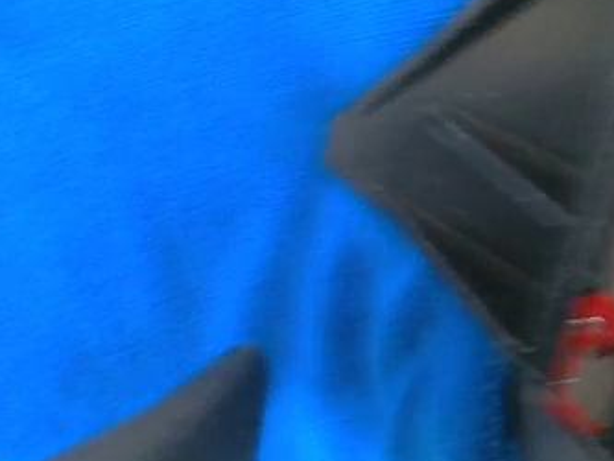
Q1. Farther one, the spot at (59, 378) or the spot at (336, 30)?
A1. The spot at (59, 378).

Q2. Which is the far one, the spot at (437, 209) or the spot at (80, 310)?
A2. The spot at (80, 310).

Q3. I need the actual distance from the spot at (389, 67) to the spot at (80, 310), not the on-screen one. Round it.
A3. 9 cm.

